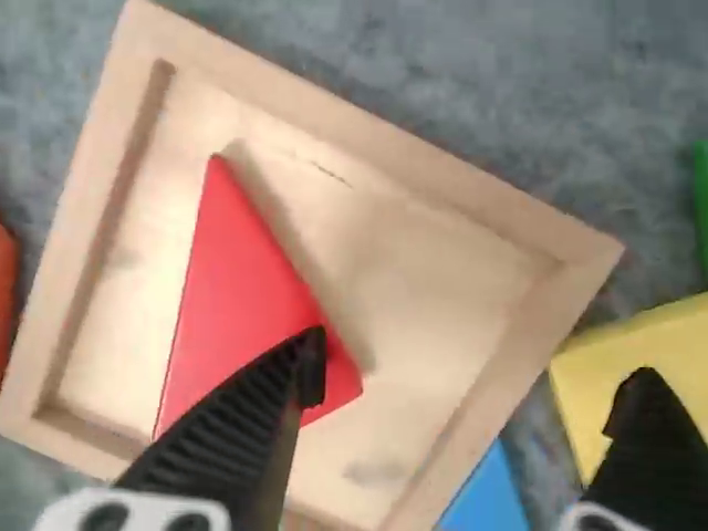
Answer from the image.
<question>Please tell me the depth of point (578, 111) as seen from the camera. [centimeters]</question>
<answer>approx. 12.1cm</answer>
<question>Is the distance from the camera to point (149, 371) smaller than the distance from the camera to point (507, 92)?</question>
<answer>no</answer>
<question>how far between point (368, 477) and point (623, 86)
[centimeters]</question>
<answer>approx. 12.7cm</answer>
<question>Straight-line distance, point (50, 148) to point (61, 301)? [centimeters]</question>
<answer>approx. 4.2cm</answer>
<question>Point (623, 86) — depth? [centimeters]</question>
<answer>approx. 11.8cm</answer>
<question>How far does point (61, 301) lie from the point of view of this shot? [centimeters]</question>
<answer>approx. 13.4cm</answer>
